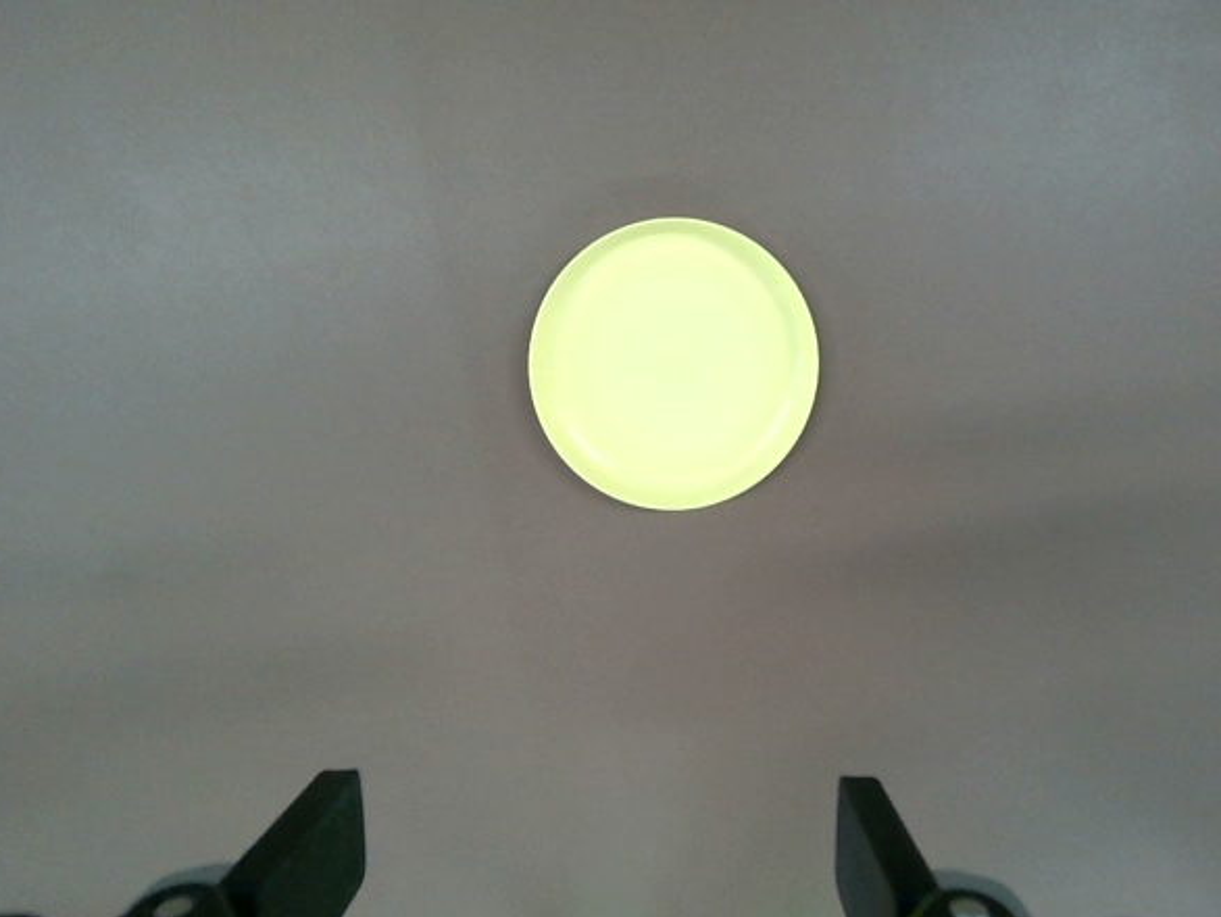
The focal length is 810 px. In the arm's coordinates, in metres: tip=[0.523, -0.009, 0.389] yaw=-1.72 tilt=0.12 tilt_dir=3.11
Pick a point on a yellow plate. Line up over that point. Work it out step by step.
Yellow plate: at (676, 365)
Where the gripper would land: (631, 459)
Offset right in the image ~ 0.030 m
Offset up in the image ~ 0.062 m
Image right, in the arm's axes = (cos(yaw), sin(yaw)) = (cos(-1.72), sin(-1.72)) = (-0.149, -0.989)
Image up, in the arm's axes = (-sin(yaw), cos(yaw)) = (0.989, -0.149)
Move = offset right * image right + offset up * image up = 0.030 * (-0.149, -0.989) + 0.062 * (0.989, -0.149) = (0.057, -0.039) m
Goal = tip + move = (0.523, -0.009) + (0.057, -0.039) = (0.580, -0.048) m
Distance to move = sqrt(0.057**2 + (-0.039)**2) = 0.069 m
Lined up before moving (within 0.02 m)? 0.069 >= 0.02, so no
